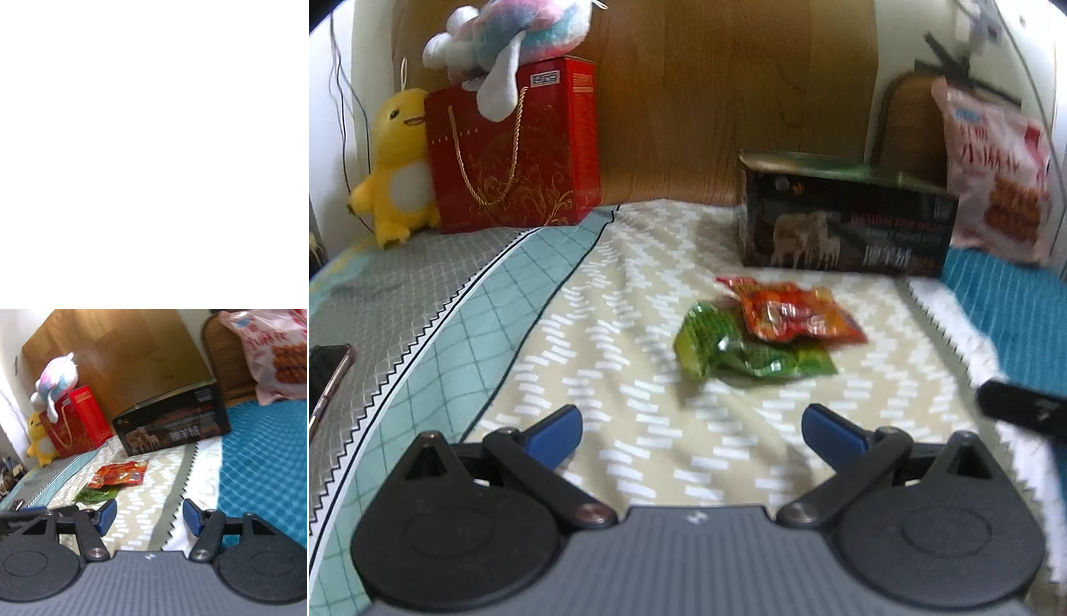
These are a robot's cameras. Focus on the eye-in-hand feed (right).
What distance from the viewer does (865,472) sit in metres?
0.070

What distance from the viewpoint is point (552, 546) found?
4.7cm

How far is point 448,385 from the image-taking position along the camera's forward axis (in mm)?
159

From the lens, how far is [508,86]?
0.869ft

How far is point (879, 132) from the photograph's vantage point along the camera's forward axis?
36.4 centimetres

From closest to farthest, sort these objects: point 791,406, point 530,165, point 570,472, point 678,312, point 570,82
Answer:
point 570,472 < point 791,406 < point 678,312 < point 570,82 < point 530,165

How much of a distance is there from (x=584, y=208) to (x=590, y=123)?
11.9 centimetres

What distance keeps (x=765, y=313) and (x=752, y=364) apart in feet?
0.111

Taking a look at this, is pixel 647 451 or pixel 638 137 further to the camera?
pixel 638 137

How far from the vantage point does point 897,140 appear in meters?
0.360

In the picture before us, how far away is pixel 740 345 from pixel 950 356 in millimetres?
144

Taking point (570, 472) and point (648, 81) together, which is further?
point (648, 81)

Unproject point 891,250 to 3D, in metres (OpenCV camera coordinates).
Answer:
(0.162, -0.062, 0.258)

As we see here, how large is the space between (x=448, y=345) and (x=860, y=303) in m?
0.285

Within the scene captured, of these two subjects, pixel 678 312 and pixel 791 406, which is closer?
pixel 791 406

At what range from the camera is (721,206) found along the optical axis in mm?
410

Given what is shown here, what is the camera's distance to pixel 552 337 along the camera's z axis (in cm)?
19.6

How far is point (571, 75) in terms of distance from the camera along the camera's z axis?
0.964 feet

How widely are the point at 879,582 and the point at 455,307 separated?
11.09 inches

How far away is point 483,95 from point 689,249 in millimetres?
299

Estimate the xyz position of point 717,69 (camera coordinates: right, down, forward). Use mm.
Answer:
(26, -316, 353)

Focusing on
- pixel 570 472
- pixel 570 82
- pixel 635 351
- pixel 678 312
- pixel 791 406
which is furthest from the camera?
pixel 570 82

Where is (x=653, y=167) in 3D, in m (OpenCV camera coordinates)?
(-0.059, -0.212, 0.438)
